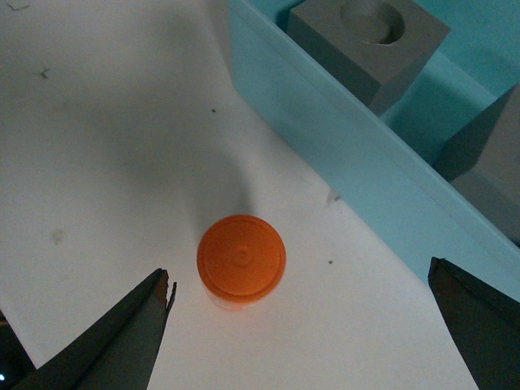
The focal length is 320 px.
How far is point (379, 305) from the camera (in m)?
0.242
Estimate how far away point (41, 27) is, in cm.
30.7
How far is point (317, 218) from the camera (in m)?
0.264
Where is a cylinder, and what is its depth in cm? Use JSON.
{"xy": [241, 260], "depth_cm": 16.3}
